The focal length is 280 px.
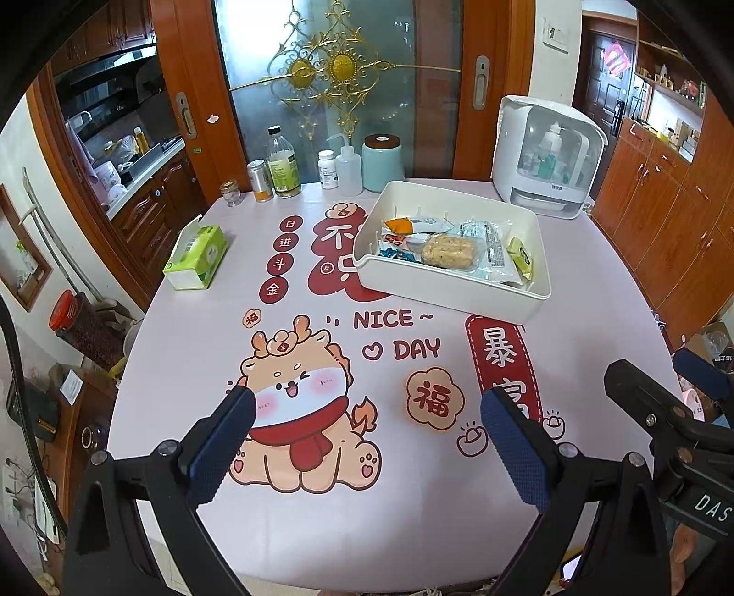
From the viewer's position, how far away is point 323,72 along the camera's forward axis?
0.503 meters

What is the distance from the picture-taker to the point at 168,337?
0.441 meters

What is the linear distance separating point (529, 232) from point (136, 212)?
65.50 inches

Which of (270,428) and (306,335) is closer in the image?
(270,428)

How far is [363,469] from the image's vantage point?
309 mm

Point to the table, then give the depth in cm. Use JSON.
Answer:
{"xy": [320, 517], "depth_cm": 27.2}

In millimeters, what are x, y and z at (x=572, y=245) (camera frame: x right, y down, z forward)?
(513, -162, 545)

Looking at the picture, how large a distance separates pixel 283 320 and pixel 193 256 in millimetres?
237

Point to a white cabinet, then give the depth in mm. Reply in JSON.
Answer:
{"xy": [545, 155], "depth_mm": 493}

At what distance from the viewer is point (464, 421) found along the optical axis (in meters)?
0.338

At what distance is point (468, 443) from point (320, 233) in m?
0.486

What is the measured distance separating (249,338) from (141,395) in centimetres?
24.1

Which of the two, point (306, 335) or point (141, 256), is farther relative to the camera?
point (141, 256)

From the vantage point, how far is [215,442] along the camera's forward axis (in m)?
0.074

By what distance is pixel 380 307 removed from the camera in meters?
0.457

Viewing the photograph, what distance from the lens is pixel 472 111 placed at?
56.9 cm

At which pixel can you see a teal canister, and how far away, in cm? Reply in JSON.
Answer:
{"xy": [382, 162], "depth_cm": 60.3}

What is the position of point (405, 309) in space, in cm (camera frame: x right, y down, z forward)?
(6.5, -0.2, 45.2)

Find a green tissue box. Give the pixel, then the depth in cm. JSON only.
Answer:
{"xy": [197, 258], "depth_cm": 46.8}

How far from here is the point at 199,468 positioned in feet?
0.206

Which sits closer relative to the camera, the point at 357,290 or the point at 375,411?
the point at 375,411
